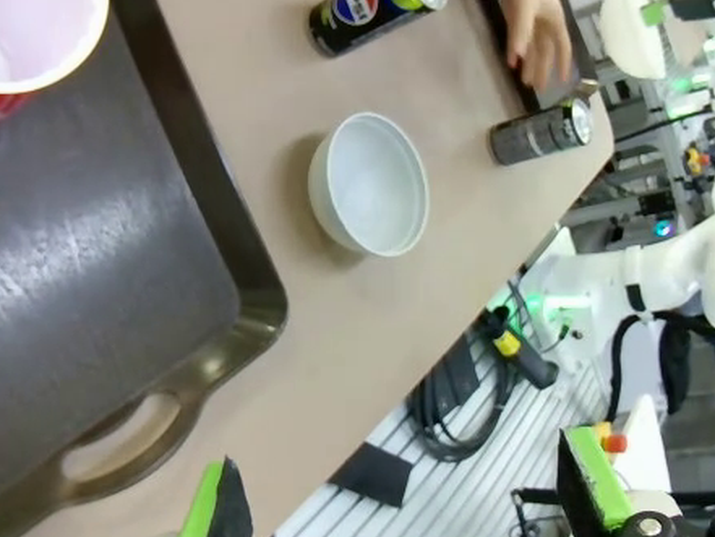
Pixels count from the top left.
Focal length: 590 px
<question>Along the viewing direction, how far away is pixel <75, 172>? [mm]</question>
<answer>326 millimeters</answer>
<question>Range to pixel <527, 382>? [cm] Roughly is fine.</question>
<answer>93 centimeters</answer>
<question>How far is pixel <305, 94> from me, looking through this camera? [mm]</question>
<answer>479 millimeters</answer>
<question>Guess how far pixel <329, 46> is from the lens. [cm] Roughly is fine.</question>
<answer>48 centimeters</answer>
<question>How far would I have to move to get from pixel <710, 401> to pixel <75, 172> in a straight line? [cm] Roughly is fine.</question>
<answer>352 centimeters</answer>
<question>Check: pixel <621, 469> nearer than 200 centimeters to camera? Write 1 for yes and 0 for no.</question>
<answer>1</answer>
